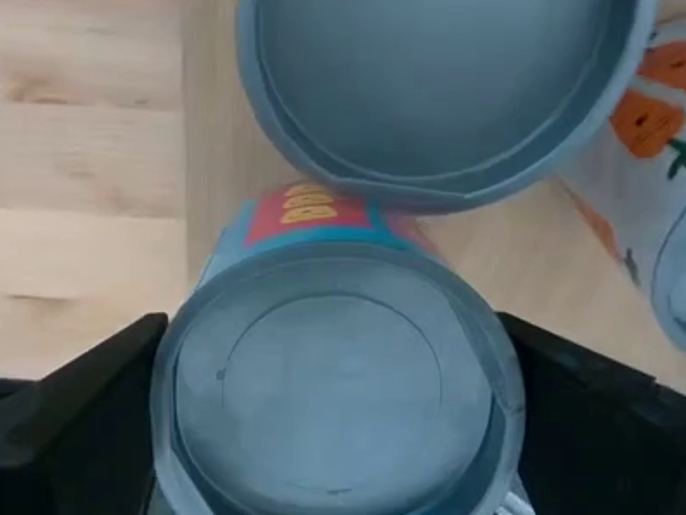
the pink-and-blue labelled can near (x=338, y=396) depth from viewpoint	0.095 m
